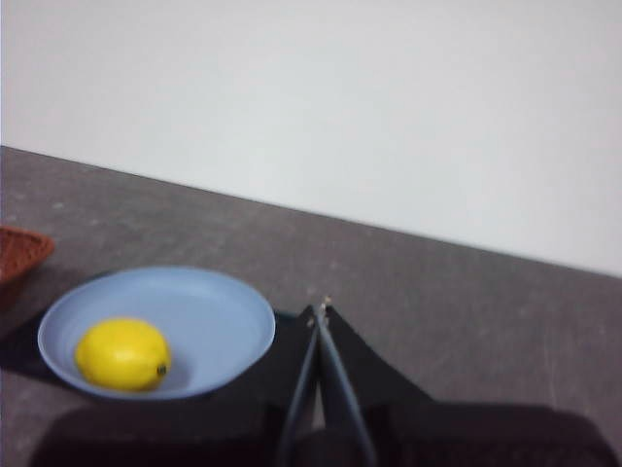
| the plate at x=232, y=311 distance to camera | 18 inches |
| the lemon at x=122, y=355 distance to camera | 13 inches |
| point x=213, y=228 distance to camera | 27 inches |
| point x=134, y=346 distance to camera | 13 inches |
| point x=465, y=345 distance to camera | 19 inches |
